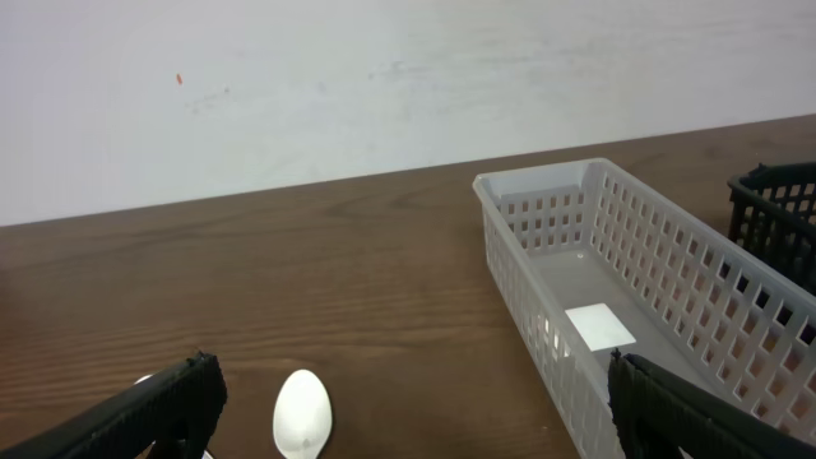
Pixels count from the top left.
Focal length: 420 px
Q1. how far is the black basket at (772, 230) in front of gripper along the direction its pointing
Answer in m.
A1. 0.218

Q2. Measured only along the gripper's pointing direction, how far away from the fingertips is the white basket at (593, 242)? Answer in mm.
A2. 292

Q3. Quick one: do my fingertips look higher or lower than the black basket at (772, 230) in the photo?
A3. lower

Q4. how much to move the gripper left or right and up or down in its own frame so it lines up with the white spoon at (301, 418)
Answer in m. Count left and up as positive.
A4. [0.073, -0.164]

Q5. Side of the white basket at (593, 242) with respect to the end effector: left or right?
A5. right

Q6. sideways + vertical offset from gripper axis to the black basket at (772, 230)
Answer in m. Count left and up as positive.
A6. [-0.283, -0.070]

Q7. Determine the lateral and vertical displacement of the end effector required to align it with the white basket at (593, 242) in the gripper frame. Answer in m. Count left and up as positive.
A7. [-0.181, -0.120]

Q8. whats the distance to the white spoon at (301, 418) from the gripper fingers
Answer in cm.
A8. 21.7

